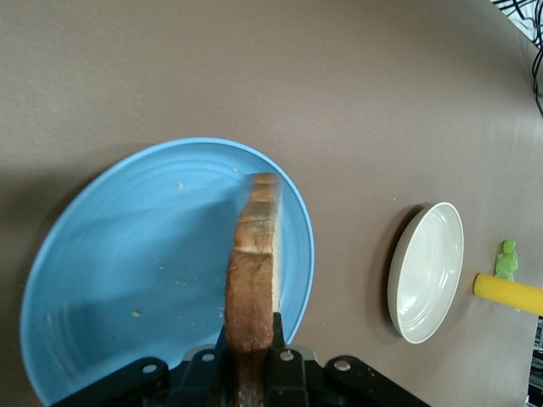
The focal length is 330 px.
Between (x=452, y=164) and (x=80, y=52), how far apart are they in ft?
1.694

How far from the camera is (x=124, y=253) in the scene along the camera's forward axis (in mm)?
196

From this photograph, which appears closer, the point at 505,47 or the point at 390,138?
the point at 390,138

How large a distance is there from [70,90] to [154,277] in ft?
0.388

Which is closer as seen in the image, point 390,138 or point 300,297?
point 300,297

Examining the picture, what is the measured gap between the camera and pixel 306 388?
10.5 centimetres

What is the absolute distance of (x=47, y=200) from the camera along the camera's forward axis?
0.176 meters

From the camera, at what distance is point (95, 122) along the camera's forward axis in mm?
186

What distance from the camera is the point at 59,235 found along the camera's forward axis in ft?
0.537

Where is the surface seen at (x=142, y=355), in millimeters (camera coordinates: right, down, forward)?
(-85, 95, 209)

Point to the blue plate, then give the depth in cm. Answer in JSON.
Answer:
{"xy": [128, 253], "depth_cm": 19.7}

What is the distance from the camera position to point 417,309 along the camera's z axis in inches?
19.09

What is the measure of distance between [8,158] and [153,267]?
9.5 cm

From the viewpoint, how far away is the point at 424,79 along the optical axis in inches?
16.71

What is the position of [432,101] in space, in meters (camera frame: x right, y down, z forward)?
(0.216, -0.144, 0.446)

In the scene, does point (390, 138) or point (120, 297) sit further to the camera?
point (390, 138)

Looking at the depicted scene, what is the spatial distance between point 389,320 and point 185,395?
41.3cm

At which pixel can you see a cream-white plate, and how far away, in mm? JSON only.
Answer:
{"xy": [427, 271], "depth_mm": 494}

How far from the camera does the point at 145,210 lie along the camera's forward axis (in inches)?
7.92
